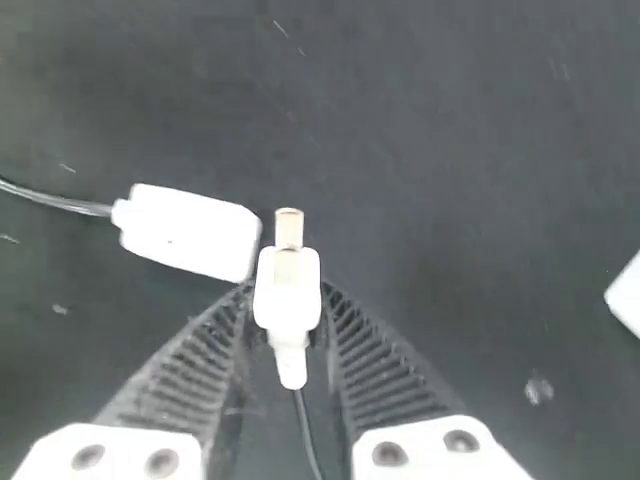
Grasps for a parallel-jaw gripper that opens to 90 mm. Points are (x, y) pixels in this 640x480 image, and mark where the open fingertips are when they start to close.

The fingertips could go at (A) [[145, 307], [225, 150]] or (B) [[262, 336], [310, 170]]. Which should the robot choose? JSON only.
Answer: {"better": "A", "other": "misses"}

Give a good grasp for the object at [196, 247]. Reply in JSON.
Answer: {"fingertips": [[170, 290], [205, 171]]}

